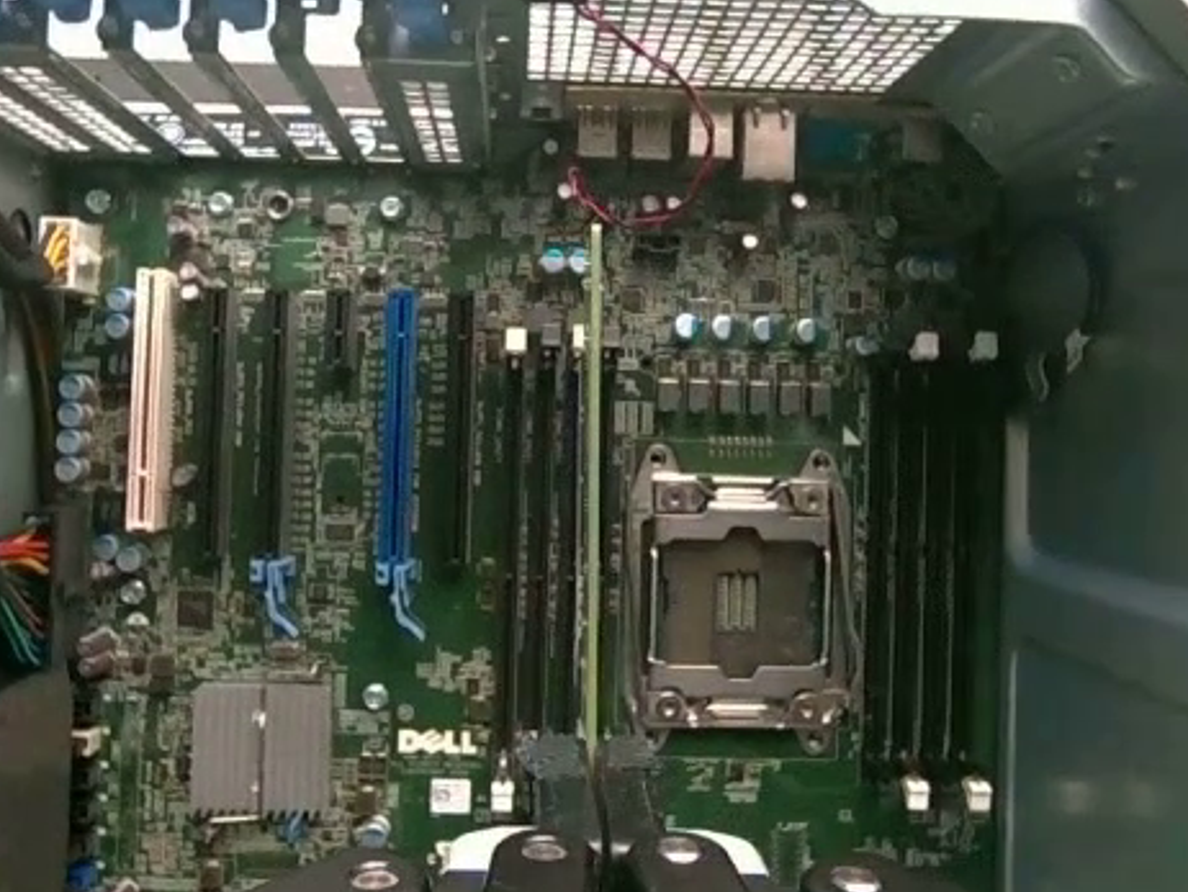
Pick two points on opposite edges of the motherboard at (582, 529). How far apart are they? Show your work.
Real size ≈ 30.6 cm
Edges: (94, 555), (995, 508)
Size in the image = √((995 − 94)² + (555 − 508)²) = 902 px
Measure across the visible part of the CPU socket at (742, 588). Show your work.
Real size ≈ 8.5 cm
Edges: (739, 476), (746, 728)
Size in the image = √((746 − 739)² + (728 − 476)²) = 252 px
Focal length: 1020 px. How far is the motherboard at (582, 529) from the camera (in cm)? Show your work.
Distance = focal length × real size / size in the image = 1020 × 30.6 / 902 = 34.6 cm
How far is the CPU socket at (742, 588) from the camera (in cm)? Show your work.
Distance = focal length × real size / size in the image = 1020 × 8.5 / 252 = 34.4 cm
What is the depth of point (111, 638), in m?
0.34
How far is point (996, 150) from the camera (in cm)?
29.6
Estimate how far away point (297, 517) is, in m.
0.34
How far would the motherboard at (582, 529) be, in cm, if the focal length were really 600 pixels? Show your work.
Distance = focal length × real size / size in the image = 600 × 30.6 / 902 = 20.4 cm
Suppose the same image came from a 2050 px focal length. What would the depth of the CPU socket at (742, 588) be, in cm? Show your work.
Distance = focal length × real size / size in the image = 2050 × 8.5 / 252 = 69.1 cm
